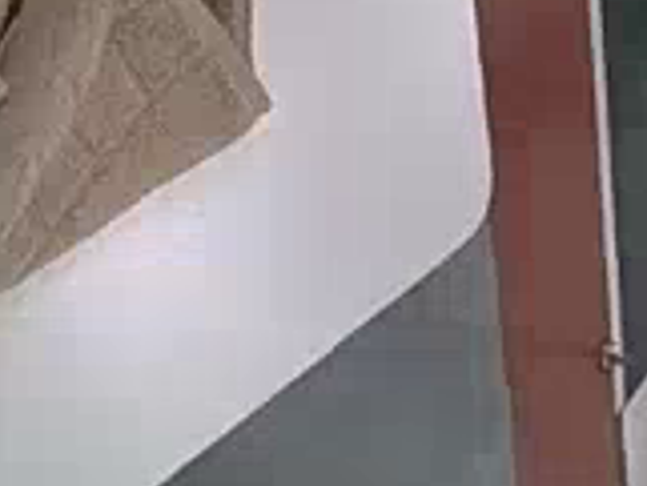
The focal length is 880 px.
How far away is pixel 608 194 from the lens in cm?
322.6

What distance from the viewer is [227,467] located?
1675 mm

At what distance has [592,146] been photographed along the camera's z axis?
306.2 cm

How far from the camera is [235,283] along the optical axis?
1.289 ft

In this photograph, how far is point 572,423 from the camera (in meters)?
3.122

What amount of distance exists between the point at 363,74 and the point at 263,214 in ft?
0.336

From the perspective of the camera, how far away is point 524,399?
2.769 meters

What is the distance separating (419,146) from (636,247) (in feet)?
10.680

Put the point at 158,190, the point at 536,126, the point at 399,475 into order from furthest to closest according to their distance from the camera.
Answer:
1. the point at 536,126
2. the point at 399,475
3. the point at 158,190

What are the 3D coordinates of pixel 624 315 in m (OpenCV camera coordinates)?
(1.132, 0.265, 3.484)

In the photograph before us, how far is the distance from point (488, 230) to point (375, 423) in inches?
26.69

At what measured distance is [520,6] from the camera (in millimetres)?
2523

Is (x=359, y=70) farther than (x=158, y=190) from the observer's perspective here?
Yes

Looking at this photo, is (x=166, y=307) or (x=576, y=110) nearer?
(x=166, y=307)

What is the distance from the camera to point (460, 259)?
7.723ft

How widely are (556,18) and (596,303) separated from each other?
1.054 m

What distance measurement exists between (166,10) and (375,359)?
5.898 feet

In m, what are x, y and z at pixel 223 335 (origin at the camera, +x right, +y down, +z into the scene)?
(-0.045, 0.040, 0.390)

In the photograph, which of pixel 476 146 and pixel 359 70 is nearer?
pixel 359 70

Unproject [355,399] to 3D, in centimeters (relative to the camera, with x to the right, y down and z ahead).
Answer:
(6.5, 34.6, 201.3)

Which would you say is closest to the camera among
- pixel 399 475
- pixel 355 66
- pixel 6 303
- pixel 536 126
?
pixel 6 303

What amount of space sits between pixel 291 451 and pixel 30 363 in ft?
5.147

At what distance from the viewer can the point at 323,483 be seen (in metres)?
1.941
